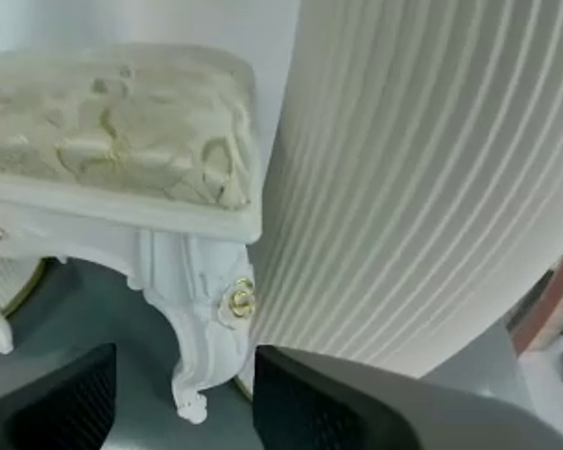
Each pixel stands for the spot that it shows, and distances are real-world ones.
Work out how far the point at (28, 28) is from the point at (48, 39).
5.0 centimeters

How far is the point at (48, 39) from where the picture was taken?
37.4 centimeters

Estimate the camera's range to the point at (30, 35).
34.3 centimeters

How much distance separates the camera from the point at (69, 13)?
37.2 centimeters

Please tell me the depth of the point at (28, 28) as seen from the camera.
33.1 centimeters

